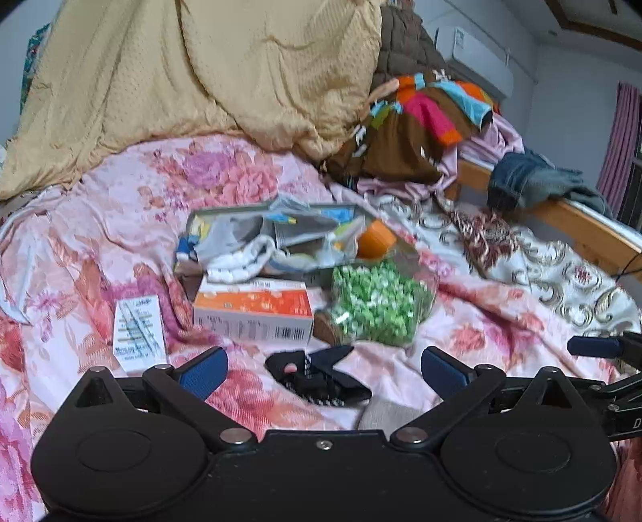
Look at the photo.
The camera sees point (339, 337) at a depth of 319 mm.
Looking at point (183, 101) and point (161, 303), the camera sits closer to point (161, 303).
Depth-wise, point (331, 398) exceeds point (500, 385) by 180 mm.
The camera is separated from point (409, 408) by 252 mm.
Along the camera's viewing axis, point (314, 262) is 385 mm out.
